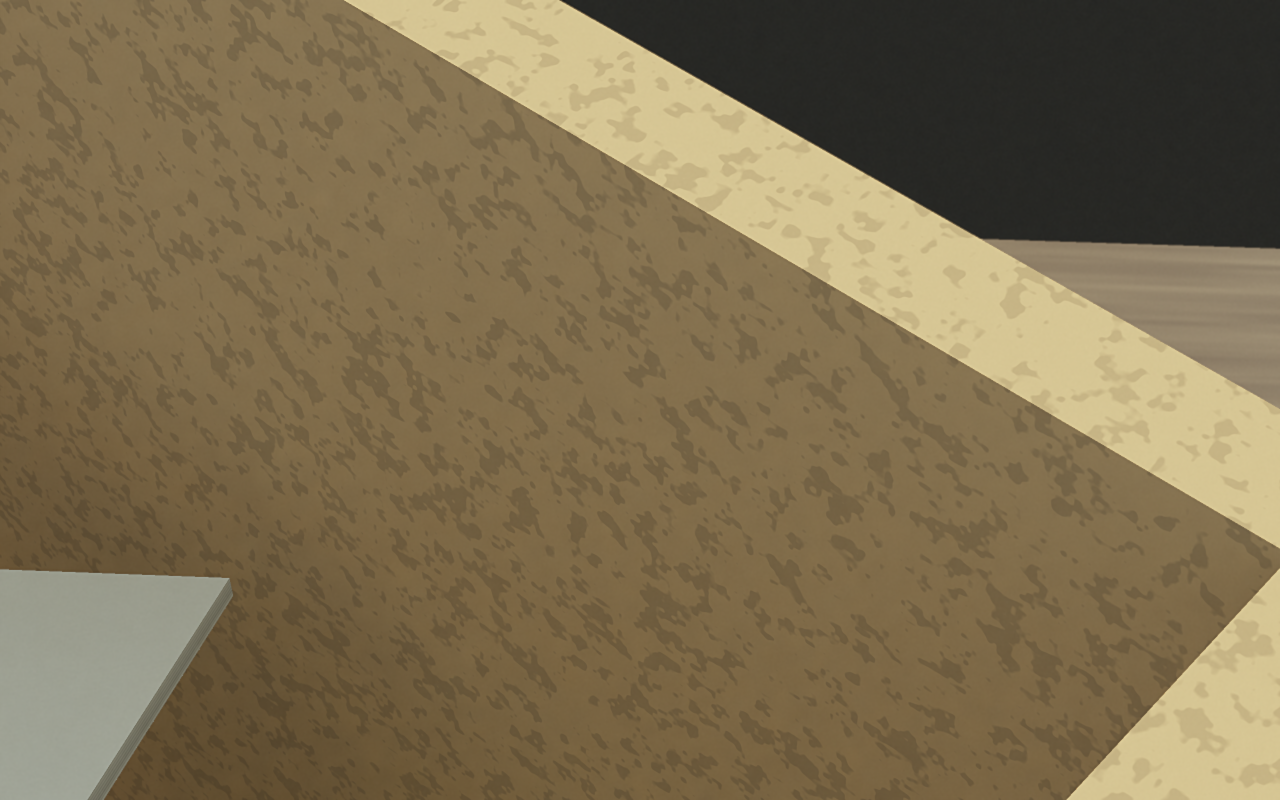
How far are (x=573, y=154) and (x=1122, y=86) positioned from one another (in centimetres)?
77.3

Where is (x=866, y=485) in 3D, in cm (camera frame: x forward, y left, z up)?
(35.5, -2.2, -0.8)

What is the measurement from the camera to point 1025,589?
1.141 ft

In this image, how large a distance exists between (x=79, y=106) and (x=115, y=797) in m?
0.140

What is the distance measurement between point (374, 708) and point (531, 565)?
0.175 ft

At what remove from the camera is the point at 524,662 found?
420 mm

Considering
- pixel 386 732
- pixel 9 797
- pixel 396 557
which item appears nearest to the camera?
pixel 9 797

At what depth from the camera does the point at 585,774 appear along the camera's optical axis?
0.426 metres

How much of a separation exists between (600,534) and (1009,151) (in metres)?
0.753

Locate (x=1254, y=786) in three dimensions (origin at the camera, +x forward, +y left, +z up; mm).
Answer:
(303, -50, -31)

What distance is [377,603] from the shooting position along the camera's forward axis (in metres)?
0.435

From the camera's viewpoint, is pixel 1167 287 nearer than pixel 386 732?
No

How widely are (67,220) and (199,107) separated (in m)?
0.041

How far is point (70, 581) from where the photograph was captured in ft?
1.411

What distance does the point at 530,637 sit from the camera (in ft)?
1.363

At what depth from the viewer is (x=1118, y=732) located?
0.351 m

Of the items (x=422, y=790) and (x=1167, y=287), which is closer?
(x=422, y=790)

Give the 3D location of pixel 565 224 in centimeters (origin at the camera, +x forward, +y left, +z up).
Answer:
(36.2, 0.7, 1.7)

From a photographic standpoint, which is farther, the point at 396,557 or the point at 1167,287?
the point at 1167,287

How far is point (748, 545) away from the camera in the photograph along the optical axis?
37.5cm

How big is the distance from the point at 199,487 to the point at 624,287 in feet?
0.334

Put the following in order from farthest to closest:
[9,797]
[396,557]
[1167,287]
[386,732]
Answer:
[1167,287], [386,732], [396,557], [9,797]

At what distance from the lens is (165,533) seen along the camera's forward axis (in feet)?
1.512
